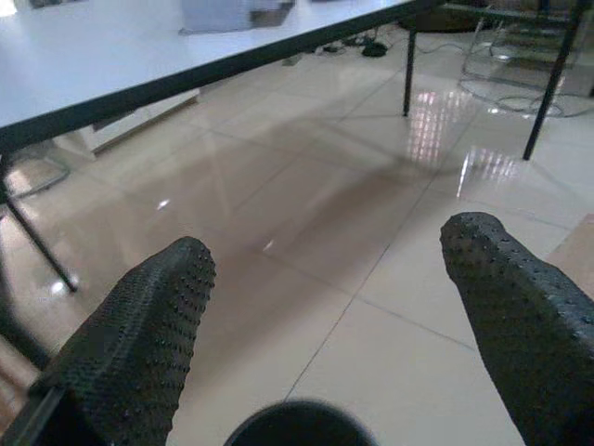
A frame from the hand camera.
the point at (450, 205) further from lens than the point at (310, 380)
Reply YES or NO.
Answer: YES
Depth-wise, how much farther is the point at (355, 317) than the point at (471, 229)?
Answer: ~839 mm
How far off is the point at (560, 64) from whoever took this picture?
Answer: ~1152 mm
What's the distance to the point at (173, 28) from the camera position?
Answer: ~543 mm
